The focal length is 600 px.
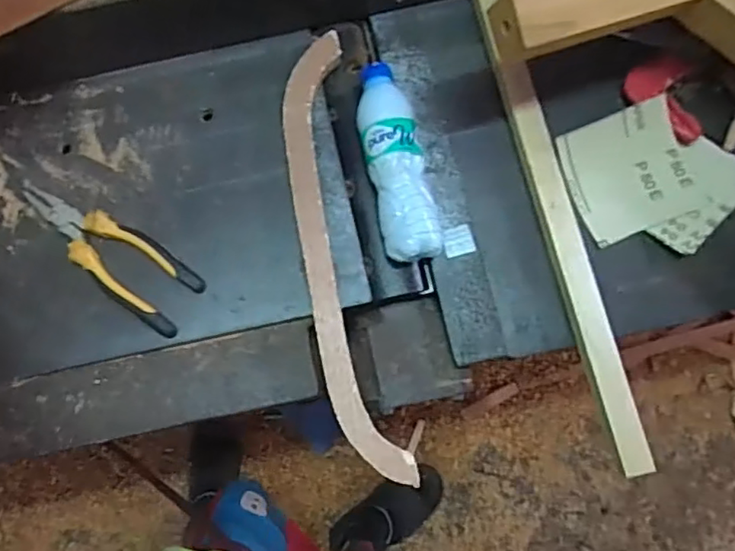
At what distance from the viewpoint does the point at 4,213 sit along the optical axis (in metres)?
0.580

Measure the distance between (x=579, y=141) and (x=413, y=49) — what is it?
189mm

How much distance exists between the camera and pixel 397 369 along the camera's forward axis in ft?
1.923

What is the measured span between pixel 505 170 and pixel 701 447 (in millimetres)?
1080

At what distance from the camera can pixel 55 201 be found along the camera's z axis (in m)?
0.575

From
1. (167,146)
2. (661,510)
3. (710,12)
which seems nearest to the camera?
(710,12)

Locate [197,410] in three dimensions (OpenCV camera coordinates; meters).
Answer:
(-0.168, 0.133, 0.573)

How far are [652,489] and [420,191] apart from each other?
3.773 ft

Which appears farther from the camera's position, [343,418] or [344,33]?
[344,33]

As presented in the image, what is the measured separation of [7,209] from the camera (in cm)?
58.2

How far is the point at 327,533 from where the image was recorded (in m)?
1.319

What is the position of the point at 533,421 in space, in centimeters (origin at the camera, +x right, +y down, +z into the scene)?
(36.4, 32.7, 138.8)

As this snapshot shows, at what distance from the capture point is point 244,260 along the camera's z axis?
1.941 feet

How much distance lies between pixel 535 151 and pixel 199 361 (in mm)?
381

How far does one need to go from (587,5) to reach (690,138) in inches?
7.94

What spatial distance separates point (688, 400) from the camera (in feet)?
4.632

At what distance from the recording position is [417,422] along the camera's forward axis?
4.407 feet

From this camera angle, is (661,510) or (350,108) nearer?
(350,108)

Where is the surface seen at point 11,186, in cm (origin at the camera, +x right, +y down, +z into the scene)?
(-36.6, -9.2, 58.6)

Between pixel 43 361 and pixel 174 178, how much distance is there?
0.739ft

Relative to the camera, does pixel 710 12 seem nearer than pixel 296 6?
Yes

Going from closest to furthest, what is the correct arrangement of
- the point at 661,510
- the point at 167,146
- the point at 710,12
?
the point at 710,12, the point at 167,146, the point at 661,510

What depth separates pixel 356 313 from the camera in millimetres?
607
